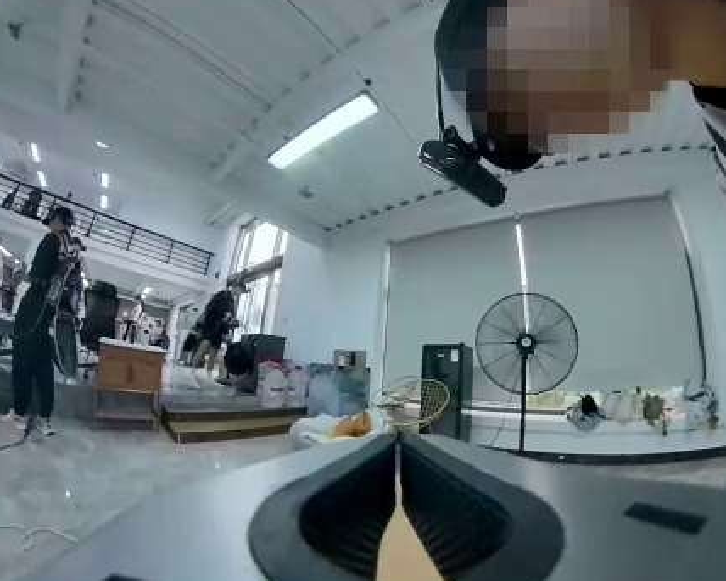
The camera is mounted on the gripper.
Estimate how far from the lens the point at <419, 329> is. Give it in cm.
That's 301.3 centimetres.
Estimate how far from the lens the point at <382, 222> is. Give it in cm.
That's 340.7 centimetres.
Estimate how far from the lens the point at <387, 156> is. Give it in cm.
That's 247.8 centimetres.
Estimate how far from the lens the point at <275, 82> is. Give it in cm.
That's 173.8 centimetres.
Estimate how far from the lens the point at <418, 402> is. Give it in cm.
That's 259.5 centimetres.
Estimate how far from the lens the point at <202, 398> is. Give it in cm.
That's 262.5 centimetres.
